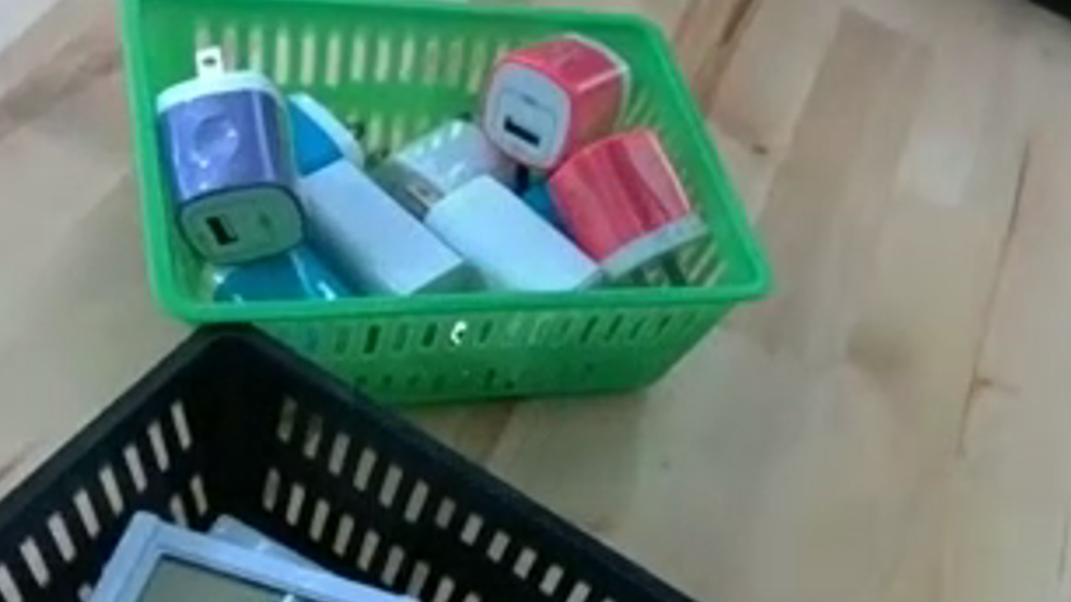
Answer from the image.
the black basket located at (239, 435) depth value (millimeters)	258
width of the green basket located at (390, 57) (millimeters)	152
